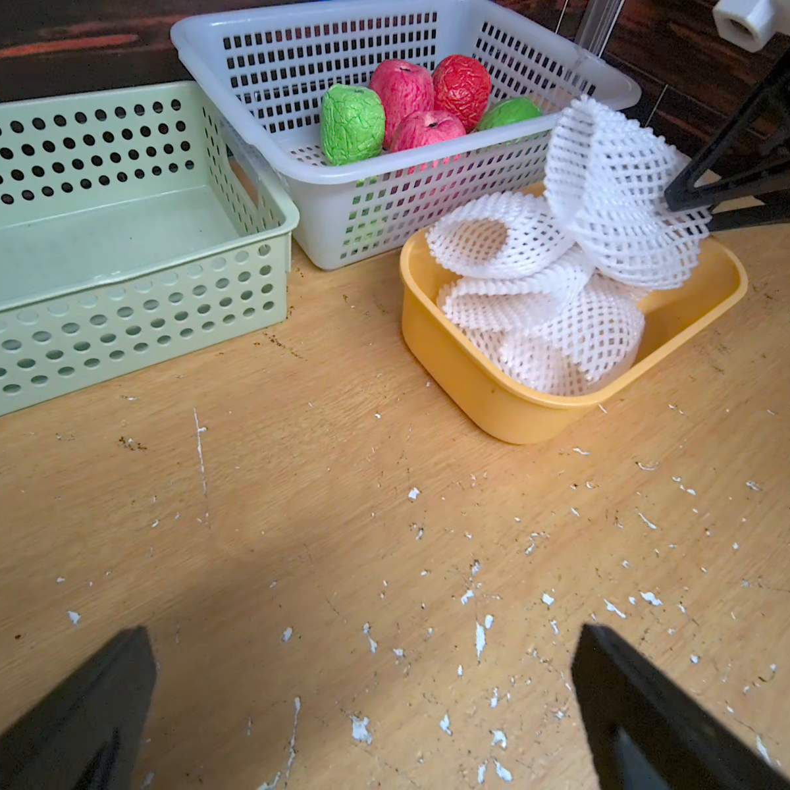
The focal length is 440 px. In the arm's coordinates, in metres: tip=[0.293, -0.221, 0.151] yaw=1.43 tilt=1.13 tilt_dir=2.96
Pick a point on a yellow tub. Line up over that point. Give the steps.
Yellow tub: at (521, 415)
Spot straight below the gripper: (325, 714)
Gap right in the image ≈ 0.107 m
Gap up in the image ≈ 0.135 m
Image right, in the arm's axes = (cos(yaw), sin(yaw)) = (cos(1.43), sin(1.43)) = (0.140, 0.990)
Image up, in the arm's axes = (-sin(yaw), cos(yaw)) = (-0.990, 0.140)
Move = gap right × image right + gap up × image up = 0.107 × (0.140, 0.990) + 0.135 × (-0.990, 0.140) = (-0.119, 0.125) m
New position = tip + move = (0.293, -0.221) + (-0.119, 0.125) = (0.174, -0.096) m
Length of the move = √((-0.119)² + 0.125²) = 0.173 m
Lined up to begin with (within 0.02 m)? 0.173 ≥ 0.02, so no
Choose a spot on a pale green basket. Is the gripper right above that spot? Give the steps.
Pale green basket: at (26, 248)
Spot straight below the gripper: (325, 714)
Gap right in the image ≈ -0.253 m
Gap up in the image ≈ 0.288 m
Image right, in the arm's axes = (cos(yaw), sin(yaw)) = (cos(1.43), sin(1.43)) = (0.140, 0.990)
Image up, in the arm's axes = (-sin(yaw), cos(yaw)) = (-0.990, 0.140)
Move = gap right × image right + gap up × image up = -0.253 × (0.140, 0.990) + 0.288 × (-0.990, 0.140) = (-0.321, -0.210) m
New position = tip + move = (0.293, -0.221) + (-0.321, -0.210) = (-0.028, -0.431) m
Length of the move = √((-0.321)² + (-0.210)²) = 0.384 m
Lined up (within 0.02 m)? 0.384 ≥ 0.02, so no
